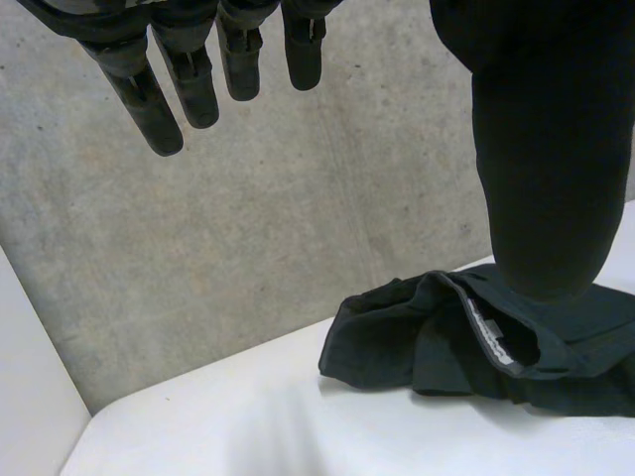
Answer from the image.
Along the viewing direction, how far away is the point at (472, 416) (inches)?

17.1

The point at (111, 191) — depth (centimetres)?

63.1

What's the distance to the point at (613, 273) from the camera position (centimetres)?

63.0

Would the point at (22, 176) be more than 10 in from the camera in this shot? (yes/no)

Yes

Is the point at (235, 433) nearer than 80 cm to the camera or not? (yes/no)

Yes

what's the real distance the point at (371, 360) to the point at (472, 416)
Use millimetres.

136

